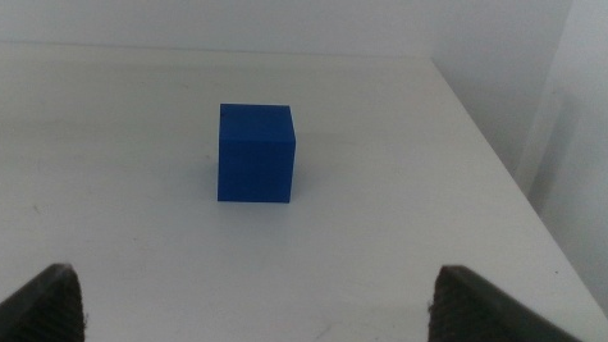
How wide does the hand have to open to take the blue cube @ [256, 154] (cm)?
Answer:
It's about 5.0 centimetres across.
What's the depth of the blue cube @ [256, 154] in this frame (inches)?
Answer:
Somewhere near 15.0 inches.
